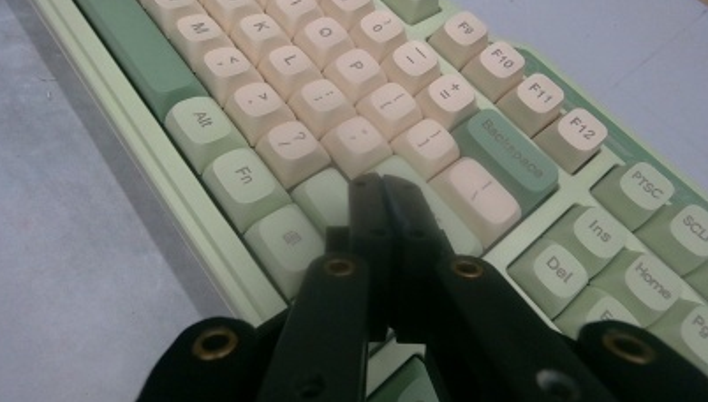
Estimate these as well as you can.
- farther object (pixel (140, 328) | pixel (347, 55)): Pixel (347, 55).
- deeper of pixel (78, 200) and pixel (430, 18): Pixel (430, 18).
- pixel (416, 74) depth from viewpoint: 14 cm.
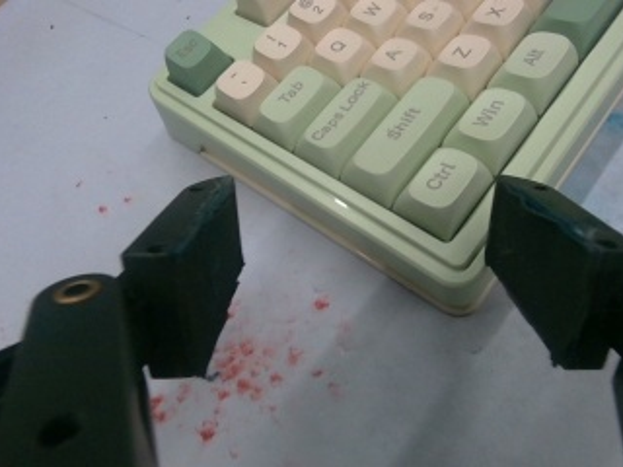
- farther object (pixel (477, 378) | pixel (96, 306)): Pixel (477, 378).
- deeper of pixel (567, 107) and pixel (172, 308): Pixel (567, 107).
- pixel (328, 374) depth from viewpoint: 12 cm.
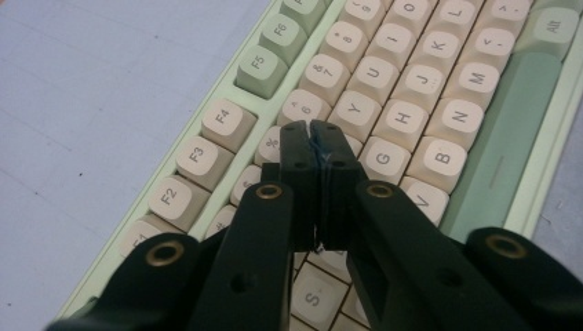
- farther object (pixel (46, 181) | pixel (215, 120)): Pixel (46, 181).
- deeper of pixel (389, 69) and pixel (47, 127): Pixel (47, 127).
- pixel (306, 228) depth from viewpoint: 9 cm.
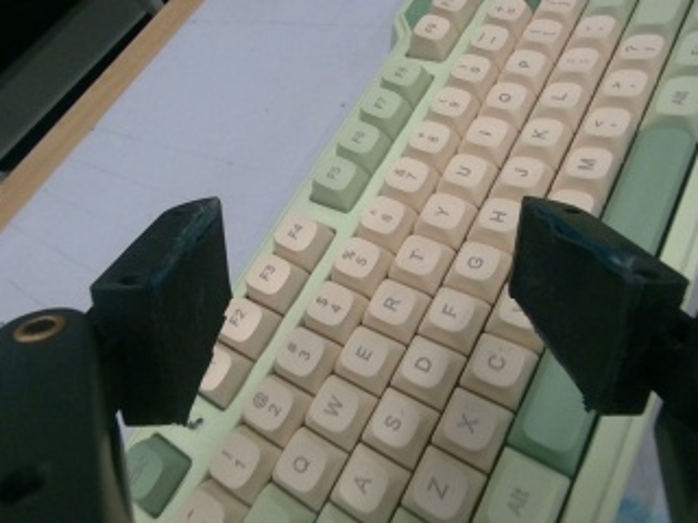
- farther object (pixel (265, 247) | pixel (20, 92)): Pixel (20, 92).
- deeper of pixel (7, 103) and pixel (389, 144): Pixel (7, 103).
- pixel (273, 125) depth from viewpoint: 28 cm.
